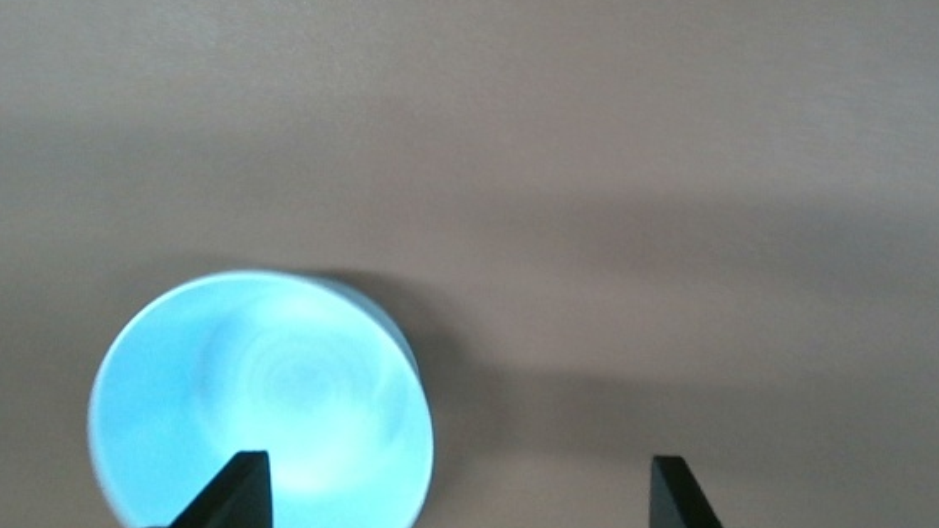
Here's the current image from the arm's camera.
How far do I shift left or right to line up with the blue bowl seen at (x=264, y=432)?

87 millimetres to the left

tcp to the blue bowl seen at (x=264, y=432) along the approach axis, how far

93 millimetres

